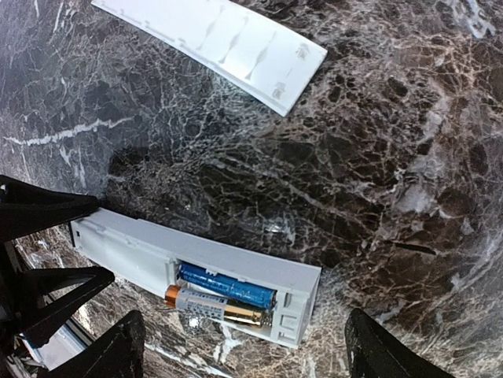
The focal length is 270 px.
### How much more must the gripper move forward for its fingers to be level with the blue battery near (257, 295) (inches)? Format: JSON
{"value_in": 0.3}

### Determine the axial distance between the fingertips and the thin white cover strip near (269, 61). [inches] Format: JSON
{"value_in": 1.6}

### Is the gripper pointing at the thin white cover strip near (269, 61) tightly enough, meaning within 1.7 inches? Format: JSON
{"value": false}

